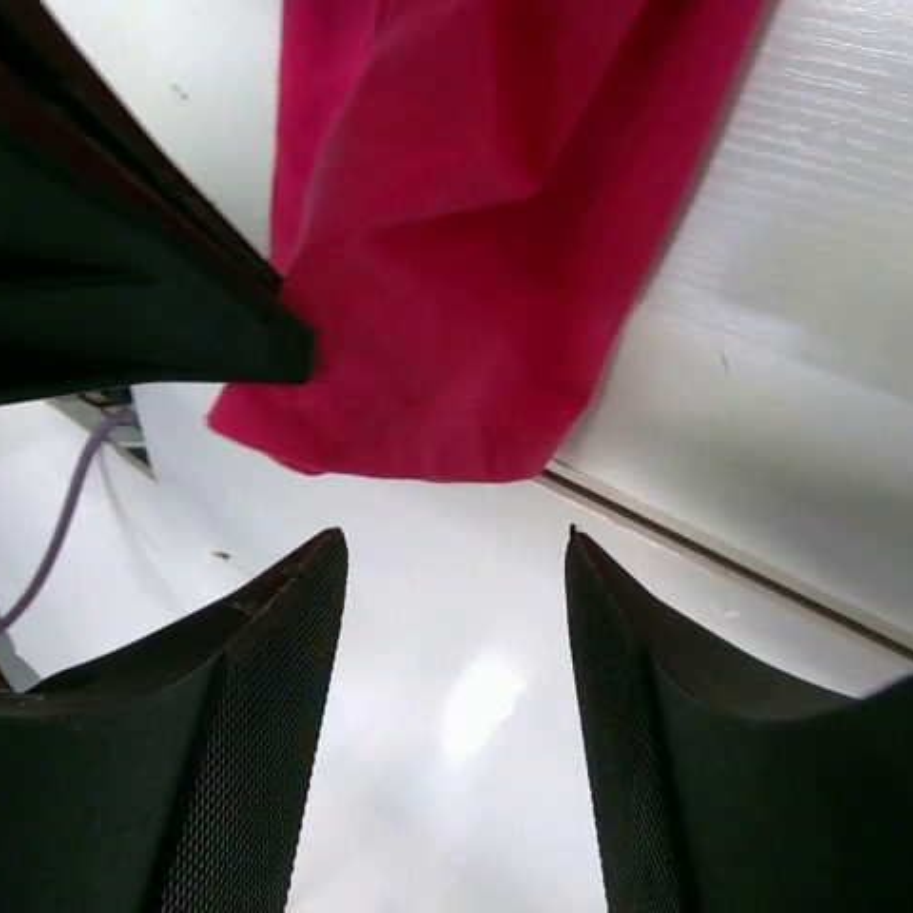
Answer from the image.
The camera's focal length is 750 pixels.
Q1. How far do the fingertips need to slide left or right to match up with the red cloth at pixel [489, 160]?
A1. Right by 0.7 cm

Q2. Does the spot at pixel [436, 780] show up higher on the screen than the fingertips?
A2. No

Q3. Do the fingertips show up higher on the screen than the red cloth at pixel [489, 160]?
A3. No

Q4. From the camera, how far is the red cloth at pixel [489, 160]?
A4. Roughly 16.8 cm

